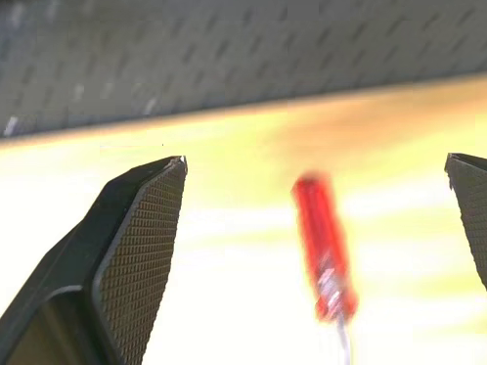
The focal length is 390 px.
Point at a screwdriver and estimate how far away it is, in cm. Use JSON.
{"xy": [319, 222], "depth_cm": 23.5}
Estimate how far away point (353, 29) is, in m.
0.264
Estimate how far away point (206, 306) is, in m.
0.222
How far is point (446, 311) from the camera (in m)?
0.205
